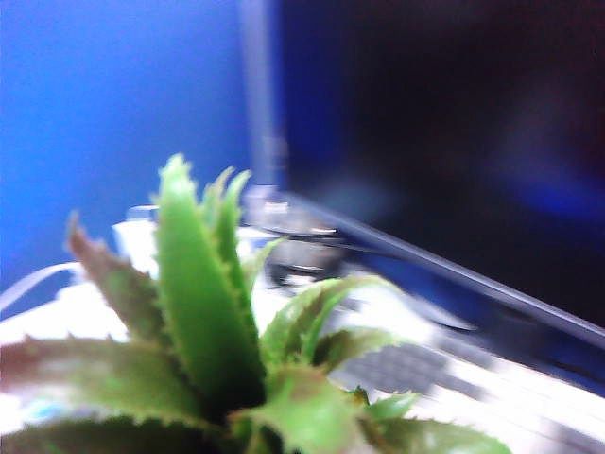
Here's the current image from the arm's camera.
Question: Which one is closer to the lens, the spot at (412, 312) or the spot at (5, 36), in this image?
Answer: The spot at (5, 36).

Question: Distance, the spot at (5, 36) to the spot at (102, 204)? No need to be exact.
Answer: 25 centimeters.

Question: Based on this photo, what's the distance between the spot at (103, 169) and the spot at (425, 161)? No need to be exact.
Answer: 48 centimeters.

